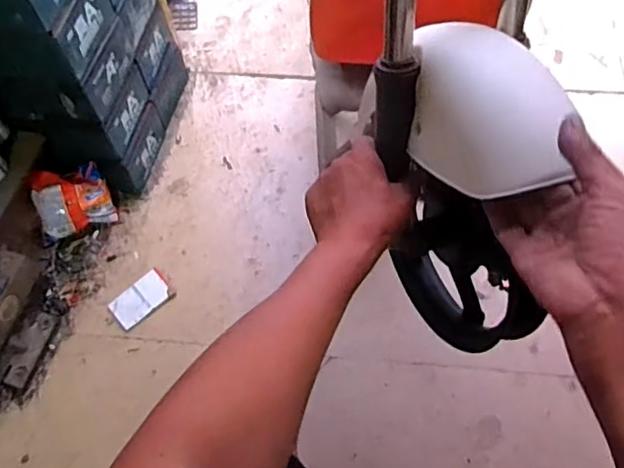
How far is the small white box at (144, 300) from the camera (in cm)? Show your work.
Edge pixels: (116, 320), (166, 280)
Real span ≈ 11.1 cm
Span in pixels = √((166 - 116)² + (320 - 280)²) = 64 px
Focal length ≈ 560 px
Distance = focal length · real span / span in pixels = 560 · 11.1 / 64 = 97.1 cm
